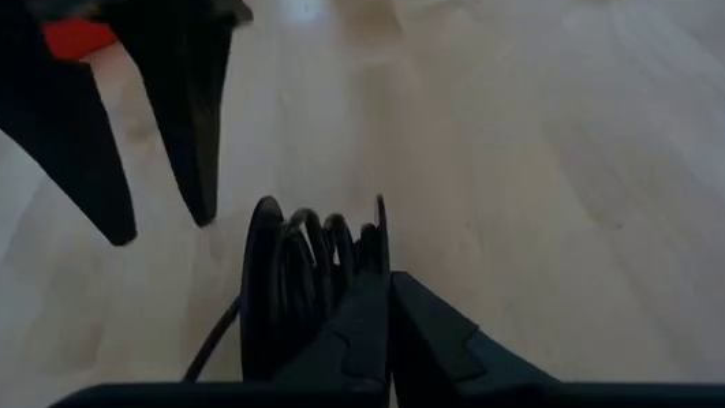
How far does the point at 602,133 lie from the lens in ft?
0.659

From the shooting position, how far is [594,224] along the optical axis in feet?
0.569

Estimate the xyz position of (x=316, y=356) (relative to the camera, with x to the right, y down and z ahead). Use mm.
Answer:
(-7, 22, 65)

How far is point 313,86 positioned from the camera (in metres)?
0.278

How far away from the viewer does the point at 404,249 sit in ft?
0.611

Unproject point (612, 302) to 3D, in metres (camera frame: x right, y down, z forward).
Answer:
(0.085, 0.033, 0.153)

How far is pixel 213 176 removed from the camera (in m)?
0.151

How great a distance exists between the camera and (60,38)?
38.5cm

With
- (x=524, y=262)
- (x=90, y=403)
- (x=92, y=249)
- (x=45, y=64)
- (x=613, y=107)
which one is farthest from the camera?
(x=92, y=249)

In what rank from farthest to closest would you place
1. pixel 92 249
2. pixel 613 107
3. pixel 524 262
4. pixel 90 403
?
pixel 92 249 → pixel 613 107 → pixel 524 262 → pixel 90 403

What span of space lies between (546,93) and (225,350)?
191 mm

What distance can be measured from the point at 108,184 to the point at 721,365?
0.202 m

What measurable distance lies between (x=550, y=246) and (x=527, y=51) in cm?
12.9

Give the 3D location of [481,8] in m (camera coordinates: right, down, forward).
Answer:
(0.075, -0.124, 0.289)

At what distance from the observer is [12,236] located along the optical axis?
0.255m

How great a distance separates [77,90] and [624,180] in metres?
0.210

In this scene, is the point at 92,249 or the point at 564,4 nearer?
the point at 92,249

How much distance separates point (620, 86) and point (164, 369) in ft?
0.789

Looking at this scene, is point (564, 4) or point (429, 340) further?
point (564, 4)

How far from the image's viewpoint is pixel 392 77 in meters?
0.265

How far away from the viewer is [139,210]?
0.243 metres

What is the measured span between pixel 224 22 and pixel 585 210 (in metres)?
0.152
